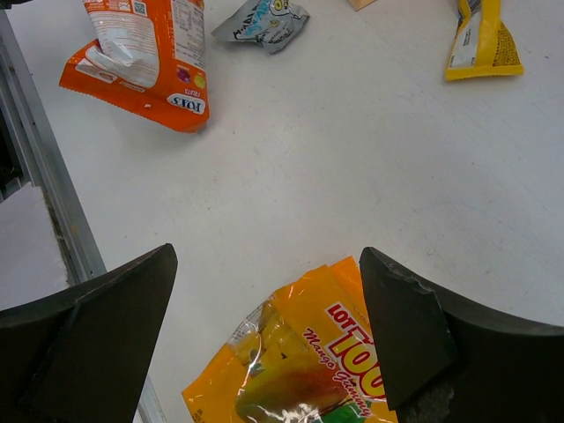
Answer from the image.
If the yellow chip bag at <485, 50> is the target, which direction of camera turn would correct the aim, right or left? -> right
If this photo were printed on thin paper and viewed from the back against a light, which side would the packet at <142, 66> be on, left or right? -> right
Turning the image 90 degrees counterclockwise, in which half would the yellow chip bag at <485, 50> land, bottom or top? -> top
